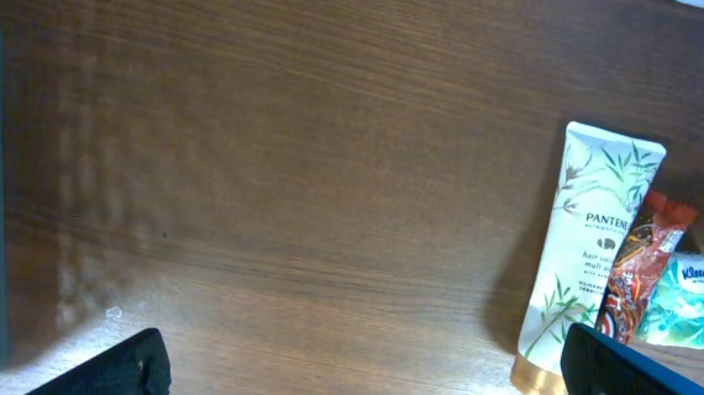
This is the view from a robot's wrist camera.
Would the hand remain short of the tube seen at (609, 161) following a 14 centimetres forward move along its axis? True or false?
true
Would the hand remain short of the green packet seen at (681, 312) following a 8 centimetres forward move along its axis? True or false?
true
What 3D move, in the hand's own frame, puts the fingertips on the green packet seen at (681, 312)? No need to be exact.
Using the gripper's own axes, the move from the fingertips to the green packet seen at (681, 312) is 10 inches right, 6 inches down and 7 inches forward.
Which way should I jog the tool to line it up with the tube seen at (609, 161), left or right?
Confirmed: right.
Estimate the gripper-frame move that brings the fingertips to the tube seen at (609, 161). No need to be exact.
The TCP reaches the tube seen at (609, 161) after a tool-frame translation of 7 inches right, 1 inch down and 8 inches forward.
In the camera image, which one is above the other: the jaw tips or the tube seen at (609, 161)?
The tube seen at (609, 161) appears above the jaw tips in the camera image.
